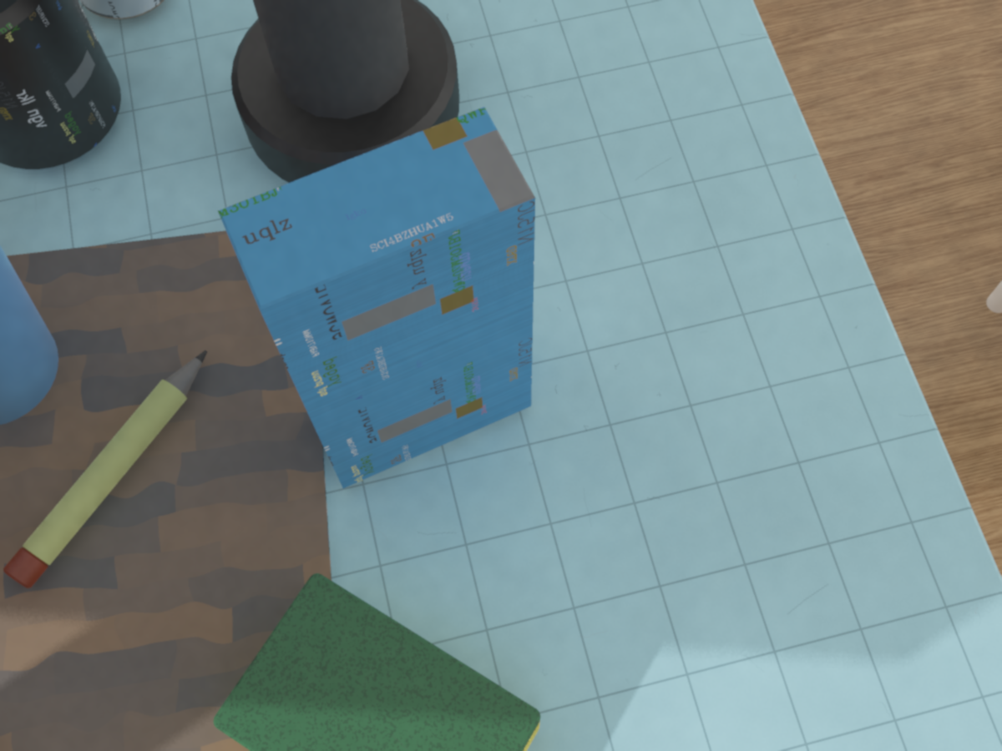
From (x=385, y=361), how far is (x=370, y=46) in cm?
16.7

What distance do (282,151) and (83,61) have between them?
0.10 metres

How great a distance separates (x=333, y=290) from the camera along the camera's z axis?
34.6cm

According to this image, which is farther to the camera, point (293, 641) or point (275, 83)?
point (275, 83)

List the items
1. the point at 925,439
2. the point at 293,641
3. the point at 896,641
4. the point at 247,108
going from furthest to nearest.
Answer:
the point at 247,108, the point at 925,439, the point at 896,641, the point at 293,641

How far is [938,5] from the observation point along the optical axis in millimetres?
1768

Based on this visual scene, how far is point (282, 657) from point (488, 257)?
17.7 cm

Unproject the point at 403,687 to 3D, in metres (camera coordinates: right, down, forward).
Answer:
(-0.036, 0.117, 0.429)

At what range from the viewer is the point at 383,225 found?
34.7 cm

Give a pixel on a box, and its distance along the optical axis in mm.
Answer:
(399, 291), 364 mm

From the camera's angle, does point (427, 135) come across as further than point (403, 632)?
No

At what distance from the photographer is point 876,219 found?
161.8 cm

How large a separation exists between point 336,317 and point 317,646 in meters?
0.14

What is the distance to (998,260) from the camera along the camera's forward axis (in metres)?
1.59

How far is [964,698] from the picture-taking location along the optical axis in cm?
45.8

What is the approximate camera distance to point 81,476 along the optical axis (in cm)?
48.7

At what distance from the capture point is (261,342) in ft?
1.72

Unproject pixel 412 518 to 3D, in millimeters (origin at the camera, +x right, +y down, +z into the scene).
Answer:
(-38, 61, 491)
